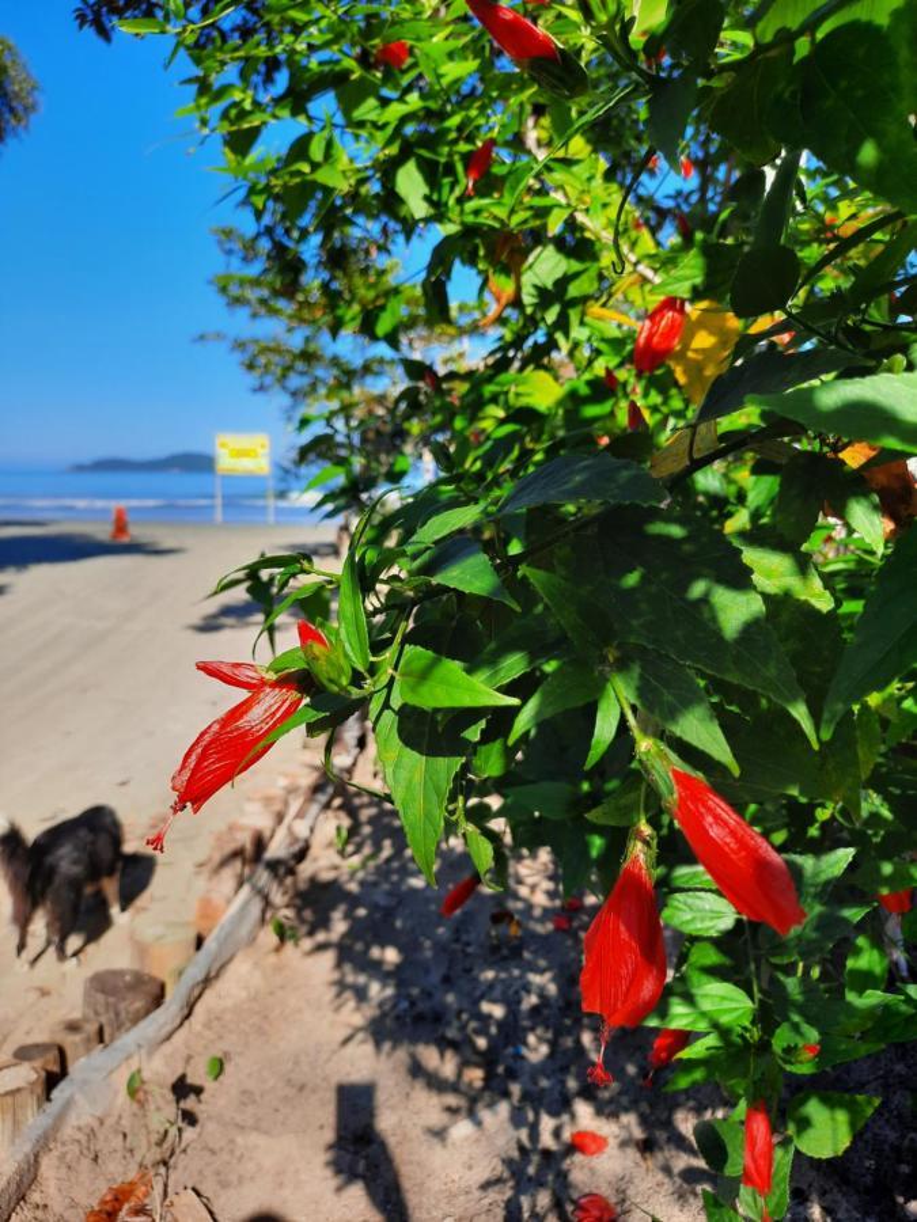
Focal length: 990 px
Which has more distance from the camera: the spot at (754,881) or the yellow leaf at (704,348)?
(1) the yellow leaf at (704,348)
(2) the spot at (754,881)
(1) the yellow leaf at (704,348)

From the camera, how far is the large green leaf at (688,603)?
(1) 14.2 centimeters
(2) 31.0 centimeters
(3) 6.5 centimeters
(2) 31.0 centimeters

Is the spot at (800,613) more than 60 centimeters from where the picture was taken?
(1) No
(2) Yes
(1) No

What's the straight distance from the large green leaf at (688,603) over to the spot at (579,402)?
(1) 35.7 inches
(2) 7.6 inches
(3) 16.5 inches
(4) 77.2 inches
(3) 16.5 inches

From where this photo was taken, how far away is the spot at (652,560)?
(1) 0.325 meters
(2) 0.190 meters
(1) 0.325 meters

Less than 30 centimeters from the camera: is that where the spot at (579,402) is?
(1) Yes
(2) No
(2) No

